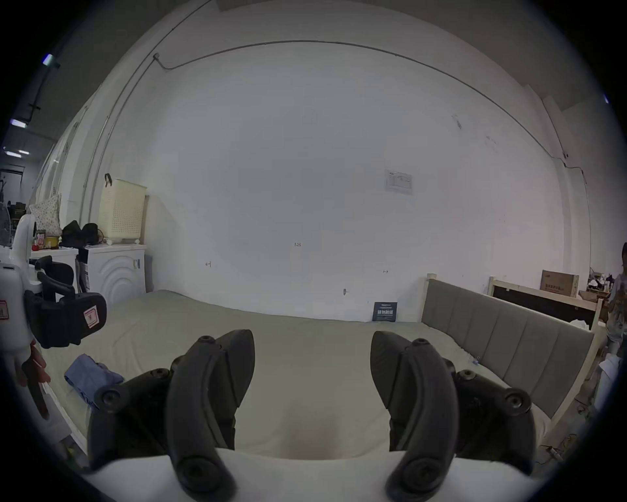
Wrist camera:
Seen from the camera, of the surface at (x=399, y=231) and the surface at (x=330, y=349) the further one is the surface at (x=399, y=231).
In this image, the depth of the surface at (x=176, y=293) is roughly 115.5 centimeters.
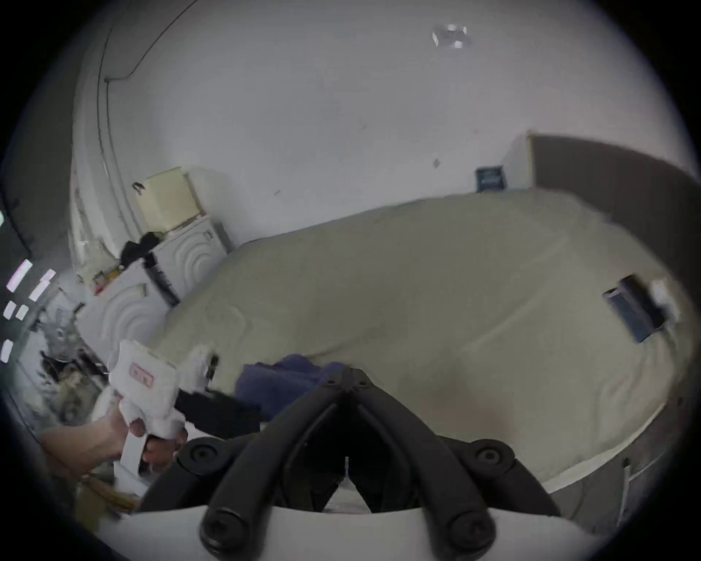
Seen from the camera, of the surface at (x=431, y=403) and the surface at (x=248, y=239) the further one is the surface at (x=248, y=239).
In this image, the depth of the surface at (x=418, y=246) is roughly 57.7 centimeters.
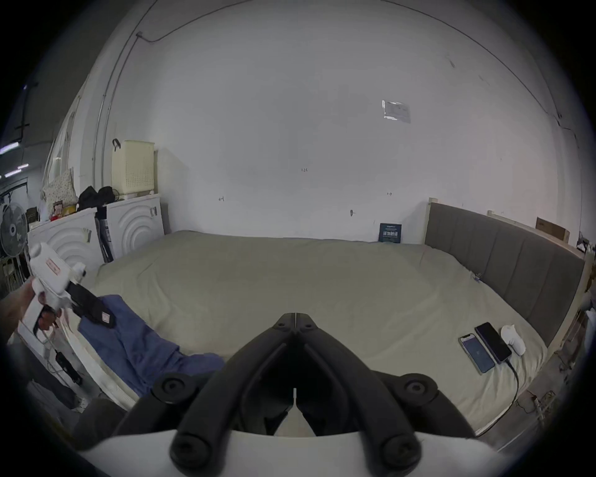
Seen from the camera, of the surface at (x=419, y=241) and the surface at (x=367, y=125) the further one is the surface at (x=419, y=241).
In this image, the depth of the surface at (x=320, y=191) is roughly 117.1 centimeters.
